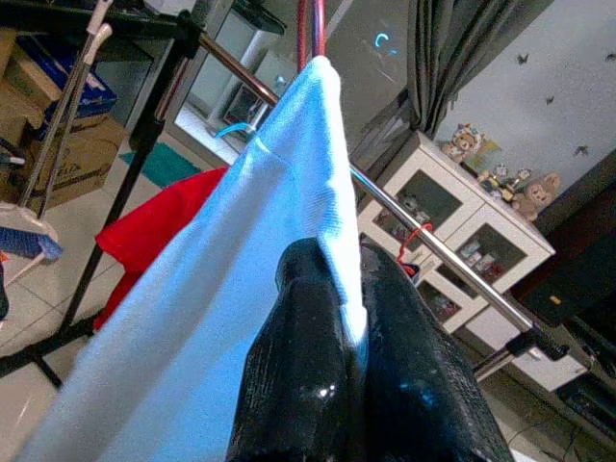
What is the distance between the camera and the spot at column 244, row 280 in cm? Roughly is fine.
Answer: That's 12 centimeters.
Not the pixel distance, the real one: how far is the spot at column 32, row 208 from the spot at column 100, row 122 in cm? Roughly is fine.
Answer: Estimated: 33 centimeters.
Compute the depth of the spot at column 324, row 212 in camera coordinates. In cm, please. Roughly is fine.
Answer: It's roughly 8 centimeters from the lens.
How far off is the spot at column 40, row 217 from the spot at column 388, row 351 in cm? Roughly is fine.
Answer: It comes to 133 centimeters.
I'd like the distance from the camera to the spot at column 388, row 351. In cm, please. Roughly is fine.
Answer: Looks like 6 centimeters.
